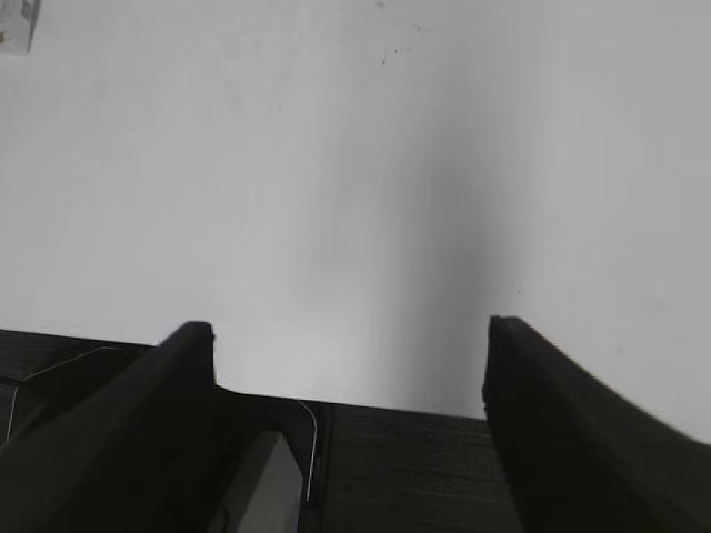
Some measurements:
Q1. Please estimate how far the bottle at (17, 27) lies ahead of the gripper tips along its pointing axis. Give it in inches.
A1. 10.8in

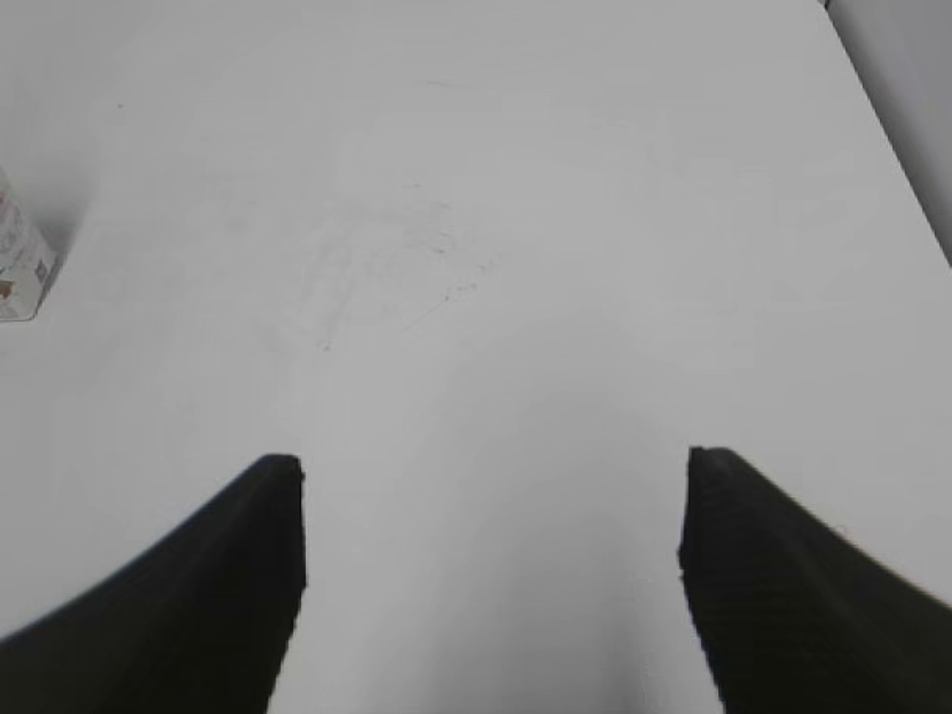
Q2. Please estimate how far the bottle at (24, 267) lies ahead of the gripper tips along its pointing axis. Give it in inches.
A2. 12.5in

